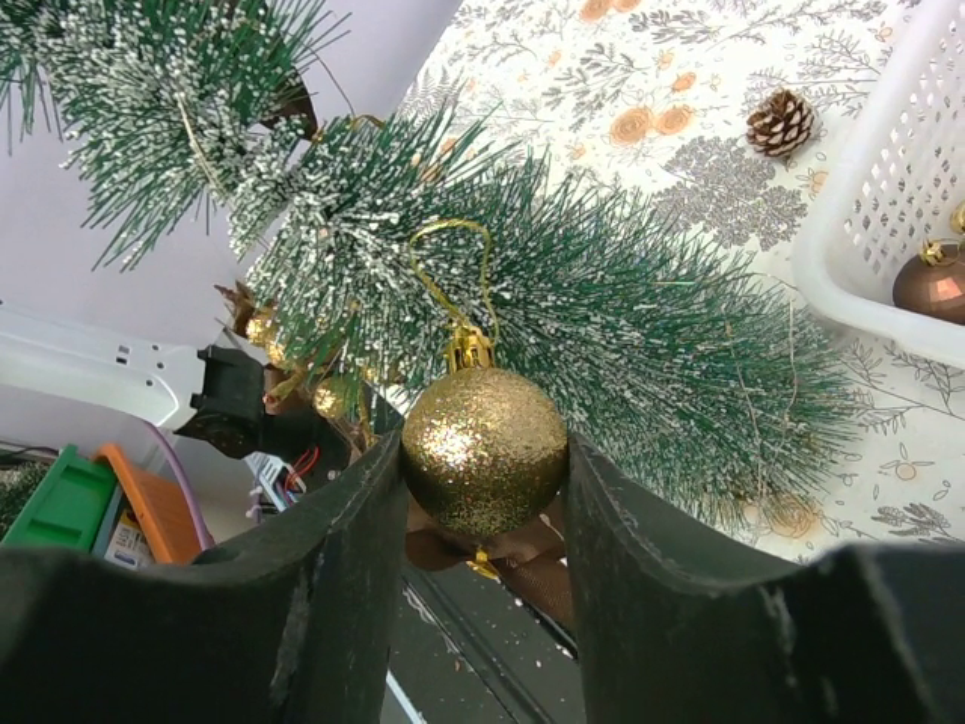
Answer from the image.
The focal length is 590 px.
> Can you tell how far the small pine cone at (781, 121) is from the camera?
Roughly 399 millimeters from the viewpoint.
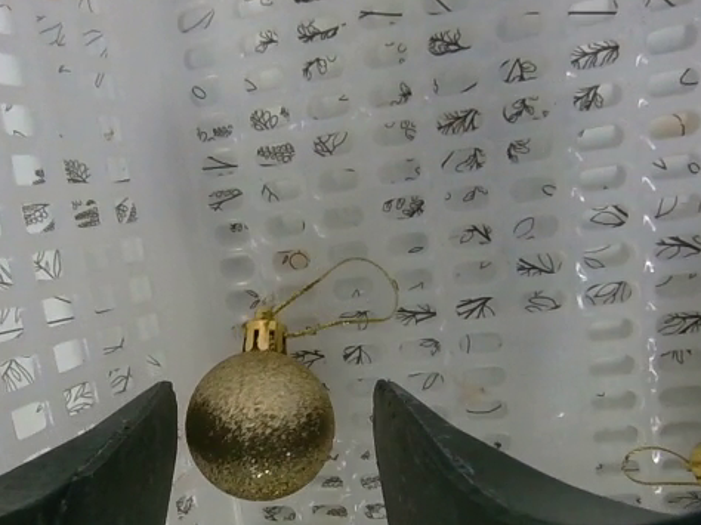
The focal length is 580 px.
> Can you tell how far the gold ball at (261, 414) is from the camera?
Roughly 129 millimeters from the viewpoint.
